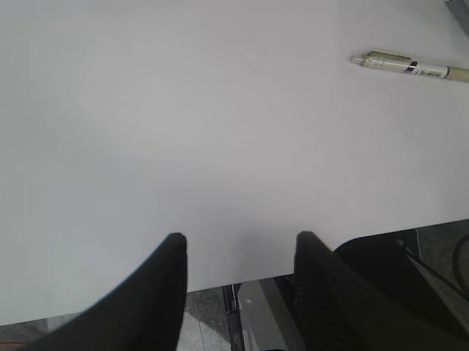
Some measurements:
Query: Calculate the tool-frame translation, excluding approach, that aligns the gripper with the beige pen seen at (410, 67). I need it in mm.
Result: right by 164 millimetres, then up by 34 millimetres
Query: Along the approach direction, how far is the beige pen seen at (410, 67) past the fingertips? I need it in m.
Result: 0.258 metres
